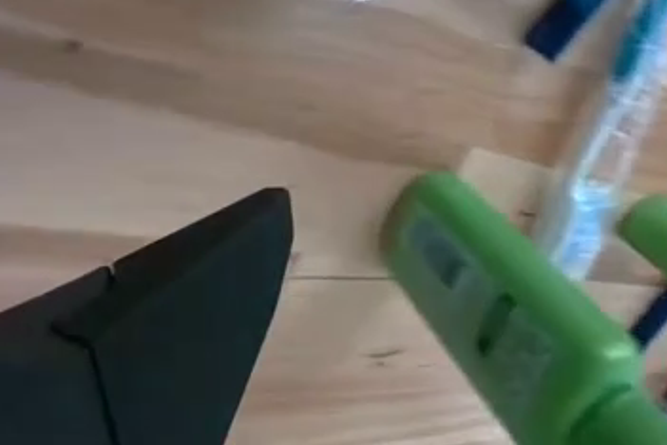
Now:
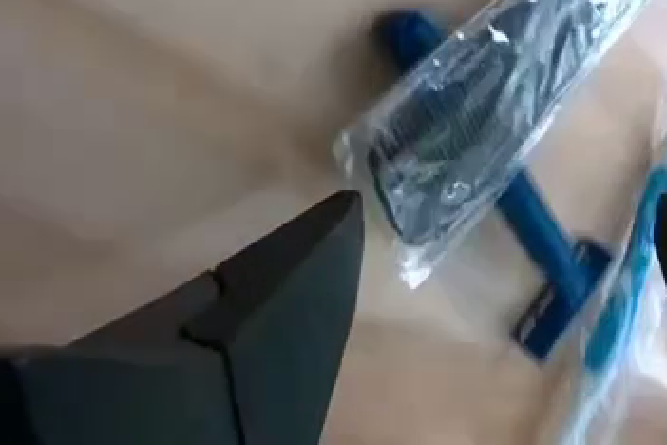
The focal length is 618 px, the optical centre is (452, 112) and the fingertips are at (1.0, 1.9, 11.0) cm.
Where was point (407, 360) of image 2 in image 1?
[410, 50]
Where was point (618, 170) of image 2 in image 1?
out of view
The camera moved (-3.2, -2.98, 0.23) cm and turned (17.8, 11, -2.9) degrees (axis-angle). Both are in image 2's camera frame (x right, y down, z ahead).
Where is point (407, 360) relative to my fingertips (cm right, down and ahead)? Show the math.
In image 1: (410, 50)
Lens distortion: small
Corrected for the turn = (410, 50) rotated by (-17.8, -11, 2.9) degrees = (283, 240)
Disparity in x = 283 − 407 = -124 px
Pixels from centre = 283 − 452 = -169 px
Depth = (focal length × move right − pixels from centre × move ahead) / disparity = (618 × (-3.2) − (-169) × 0.23) / (-124) = (-1977.6 − (-38.87)) / (-124) = -1938.73 / (-124) = 15.6 cm
Right of the camera = (x − centre x) × depth / focal length = (407 − 452) × 15.6 / 618 = -1.1 cm
Down from the camera = (y − centre y) × depth / focal length = (360 − 112) × 15.6 / 618 = 6.3 cm
From the fingertips = (right, down, depth) − fingertips = (-1.1, 6.3, 15.6) − (1.0, 1.9, 11.0) = (-2.1, 4.4, 4.6) cm
If I closed now, would that point be between the fingertips? no
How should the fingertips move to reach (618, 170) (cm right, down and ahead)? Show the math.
In image 1: out of view, so can't triangulate
Estimated depth ≈ 20.1 cm
Right of the camera = (x − centre x) × depth / focal length = (618 − 452) × 20.1 / 618 = 5.4 cm
Down from the camera = (y − centre y) × depth / focal length = (170 − 112) × 20.1 / 618 = 1.9 cm
From the fingertips = (right, down, depth) − fingertips = (5.4, 1.9, 20.1) − (1.0, 1.9, 11.0) = (4.4, 0.0, 9.1) cm
If I closed now, would that point be between the fingertips? no
